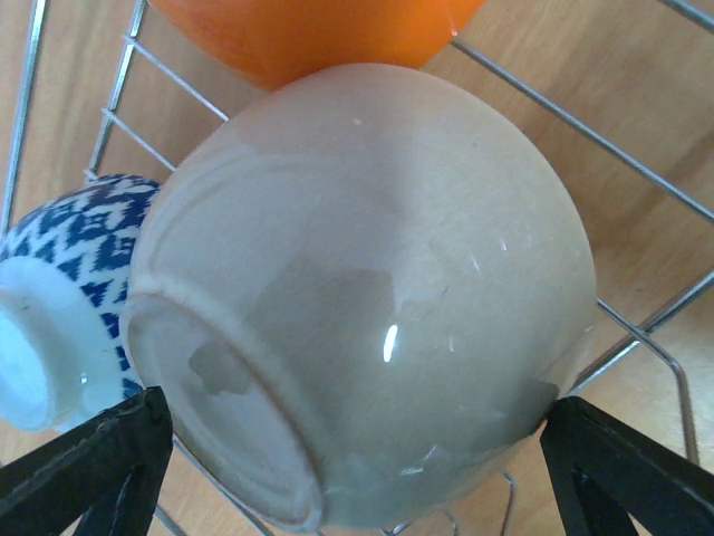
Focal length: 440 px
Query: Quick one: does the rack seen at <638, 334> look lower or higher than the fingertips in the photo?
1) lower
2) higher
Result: 2)
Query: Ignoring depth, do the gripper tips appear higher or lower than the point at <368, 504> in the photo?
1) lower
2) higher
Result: 2)
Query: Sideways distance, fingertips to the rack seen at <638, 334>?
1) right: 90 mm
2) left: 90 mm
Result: 1)
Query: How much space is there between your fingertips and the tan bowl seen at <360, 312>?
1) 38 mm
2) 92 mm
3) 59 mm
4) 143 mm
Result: 1)
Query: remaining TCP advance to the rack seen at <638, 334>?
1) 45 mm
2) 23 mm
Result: 1)
